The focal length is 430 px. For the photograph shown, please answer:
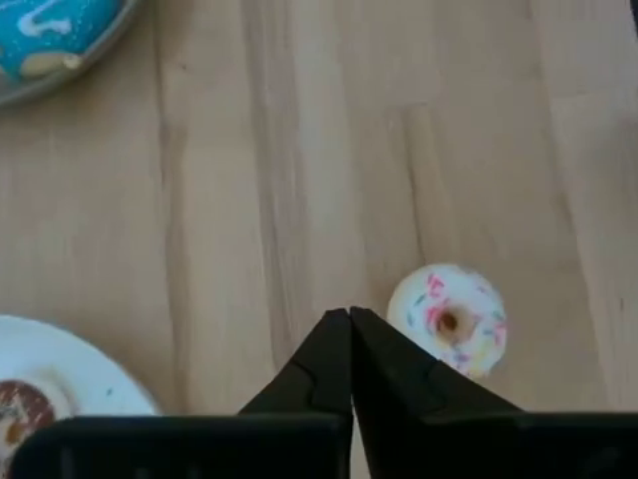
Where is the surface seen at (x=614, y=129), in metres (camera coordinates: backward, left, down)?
(-0.197, -0.133, -0.049)

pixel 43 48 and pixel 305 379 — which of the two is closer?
pixel 305 379

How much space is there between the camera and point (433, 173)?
20.1 cm

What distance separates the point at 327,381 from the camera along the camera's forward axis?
6.7 cm

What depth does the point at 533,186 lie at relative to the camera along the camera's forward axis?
19.6cm

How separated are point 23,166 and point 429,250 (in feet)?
0.692

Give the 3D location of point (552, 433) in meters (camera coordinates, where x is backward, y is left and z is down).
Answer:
(-0.036, -0.019, 0.016)

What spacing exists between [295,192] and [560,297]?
0.126m

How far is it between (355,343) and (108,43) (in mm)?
199

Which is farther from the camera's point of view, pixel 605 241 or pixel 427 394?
pixel 605 241

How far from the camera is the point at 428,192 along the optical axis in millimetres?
200

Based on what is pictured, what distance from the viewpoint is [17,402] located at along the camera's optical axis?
0.180m

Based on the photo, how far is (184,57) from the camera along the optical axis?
0.219 m

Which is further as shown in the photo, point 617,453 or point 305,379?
point 305,379

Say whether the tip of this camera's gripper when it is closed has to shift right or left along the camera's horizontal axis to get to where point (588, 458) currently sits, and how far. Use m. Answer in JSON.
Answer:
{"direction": "right", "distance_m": 0.016}

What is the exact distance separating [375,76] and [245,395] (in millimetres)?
163

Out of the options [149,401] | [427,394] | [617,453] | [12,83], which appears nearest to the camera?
[617,453]

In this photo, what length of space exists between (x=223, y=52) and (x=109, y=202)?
0.096 m

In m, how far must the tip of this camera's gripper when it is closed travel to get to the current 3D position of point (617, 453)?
0.076

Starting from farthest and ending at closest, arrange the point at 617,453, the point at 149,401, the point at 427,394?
1. the point at 149,401
2. the point at 427,394
3. the point at 617,453

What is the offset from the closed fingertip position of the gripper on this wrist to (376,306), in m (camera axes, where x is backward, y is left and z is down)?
(-0.085, -0.020, 0.010)

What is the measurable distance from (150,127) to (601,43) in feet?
0.719

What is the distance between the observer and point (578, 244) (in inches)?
7.53

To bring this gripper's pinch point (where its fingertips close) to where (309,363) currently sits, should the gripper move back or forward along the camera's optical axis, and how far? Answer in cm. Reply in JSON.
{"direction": "back", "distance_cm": 3.6}

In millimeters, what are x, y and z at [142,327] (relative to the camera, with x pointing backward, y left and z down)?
(-203, 85, 42)

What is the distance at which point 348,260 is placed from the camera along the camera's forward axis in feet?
0.653

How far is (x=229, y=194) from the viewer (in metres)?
0.208
